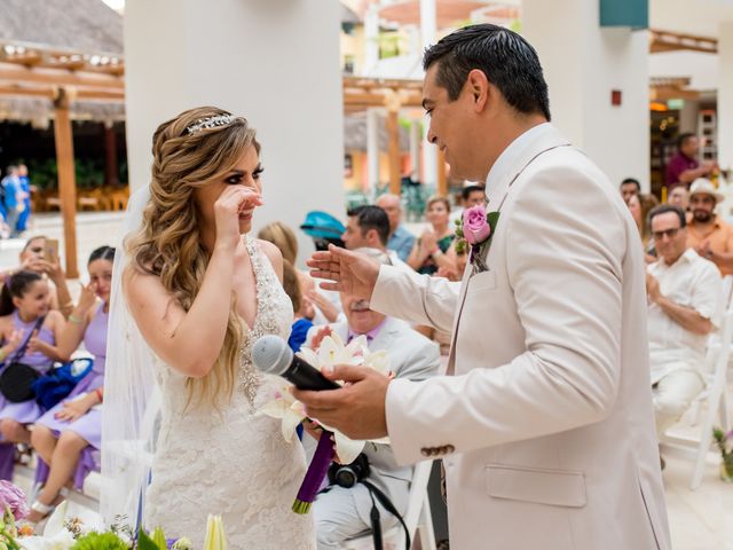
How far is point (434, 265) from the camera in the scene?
722 centimetres

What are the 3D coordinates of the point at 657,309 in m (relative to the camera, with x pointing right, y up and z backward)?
(1.75, -0.21, -5.74)

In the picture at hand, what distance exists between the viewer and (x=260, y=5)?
5562mm

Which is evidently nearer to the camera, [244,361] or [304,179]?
[244,361]

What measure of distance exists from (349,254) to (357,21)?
30392 millimetres

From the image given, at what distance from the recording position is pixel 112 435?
3.26m

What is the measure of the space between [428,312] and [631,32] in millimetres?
7738

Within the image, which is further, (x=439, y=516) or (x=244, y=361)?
(x=439, y=516)

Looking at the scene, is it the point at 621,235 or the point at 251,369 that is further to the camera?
the point at 251,369

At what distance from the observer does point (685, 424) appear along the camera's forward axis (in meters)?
6.65

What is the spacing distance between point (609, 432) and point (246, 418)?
1.07m

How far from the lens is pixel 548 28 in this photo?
28.1 ft

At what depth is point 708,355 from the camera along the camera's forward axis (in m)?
5.89

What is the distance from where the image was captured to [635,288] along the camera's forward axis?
1613 millimetres

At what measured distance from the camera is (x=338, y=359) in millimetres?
2020

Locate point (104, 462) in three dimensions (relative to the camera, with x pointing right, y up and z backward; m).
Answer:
(-0.91, -0.65, -3.31)

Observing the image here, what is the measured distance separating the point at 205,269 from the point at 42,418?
9.37ft

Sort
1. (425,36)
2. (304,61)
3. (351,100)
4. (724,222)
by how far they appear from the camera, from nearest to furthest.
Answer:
(304,61) < (724,222) < (351,100) < (425,36)

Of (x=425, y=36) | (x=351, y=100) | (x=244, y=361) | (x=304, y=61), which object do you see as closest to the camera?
(x=244, y=361)

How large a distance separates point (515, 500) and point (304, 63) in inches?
181

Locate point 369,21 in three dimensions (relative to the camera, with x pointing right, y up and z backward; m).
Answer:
(0.09, 7.56, -28.44)

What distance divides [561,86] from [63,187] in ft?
30.7

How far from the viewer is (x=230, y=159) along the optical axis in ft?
7.83
